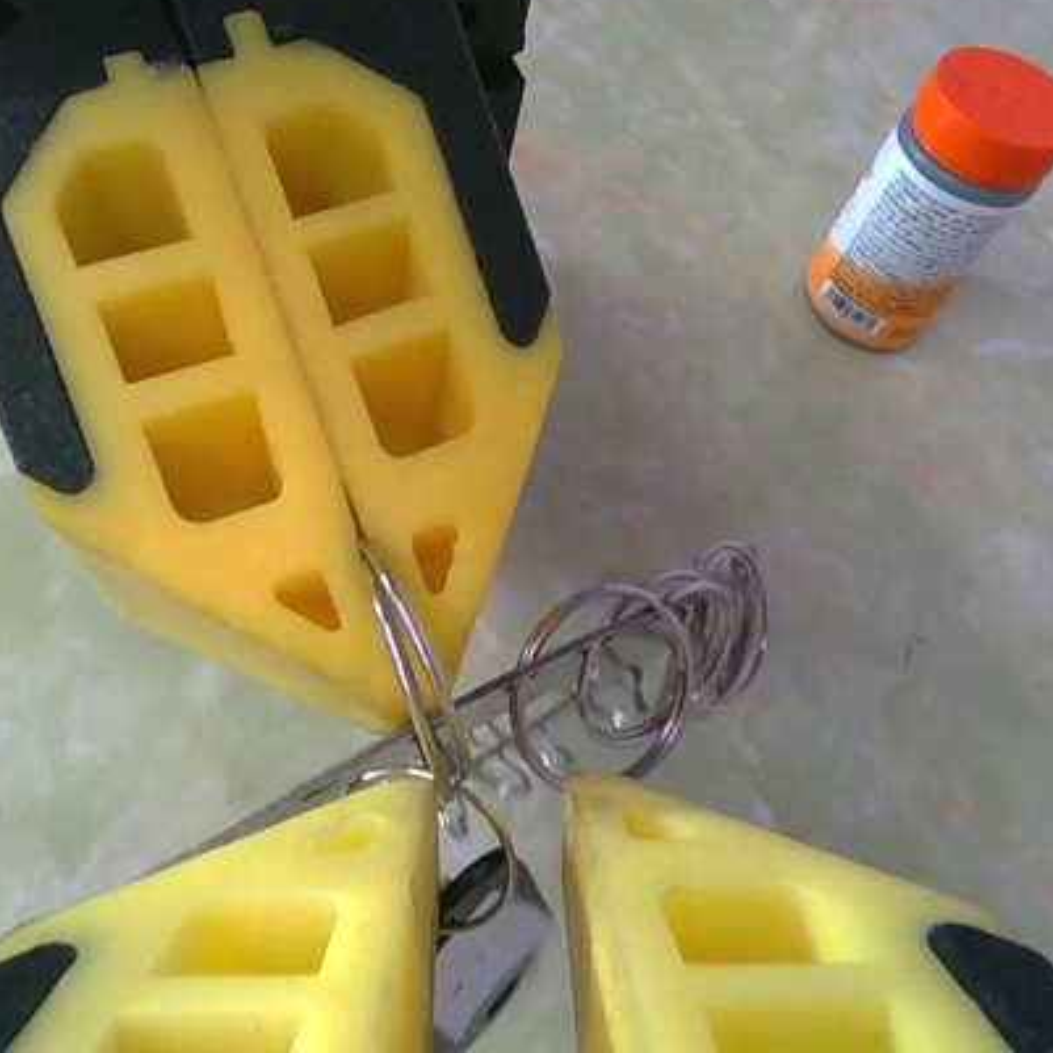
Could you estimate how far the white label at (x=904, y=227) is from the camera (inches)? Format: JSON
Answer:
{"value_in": 14.2}
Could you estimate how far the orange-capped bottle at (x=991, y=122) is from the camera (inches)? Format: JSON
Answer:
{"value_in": 12.8}
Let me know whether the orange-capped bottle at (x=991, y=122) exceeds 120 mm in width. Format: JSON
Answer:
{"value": false}
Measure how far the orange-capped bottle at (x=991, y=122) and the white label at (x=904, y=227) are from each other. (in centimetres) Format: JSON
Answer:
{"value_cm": 4.7}
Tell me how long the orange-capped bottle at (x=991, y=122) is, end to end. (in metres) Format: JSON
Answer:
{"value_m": 0.114}
